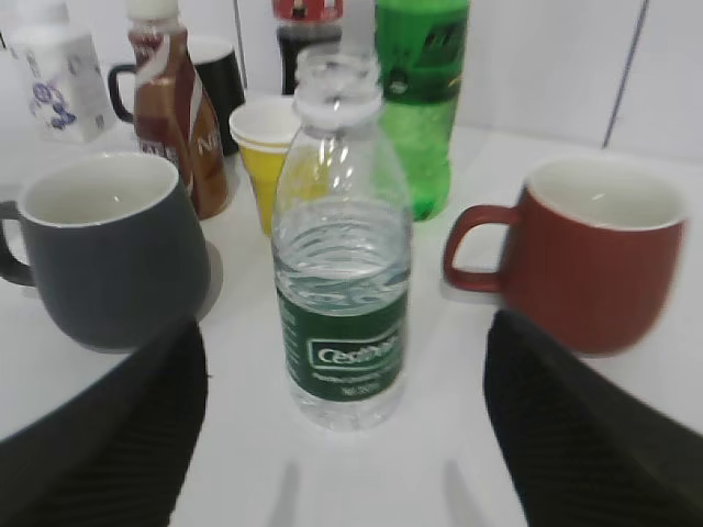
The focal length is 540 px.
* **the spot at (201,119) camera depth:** 384mm
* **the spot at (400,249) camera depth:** 209mm
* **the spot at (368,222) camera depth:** 196mm
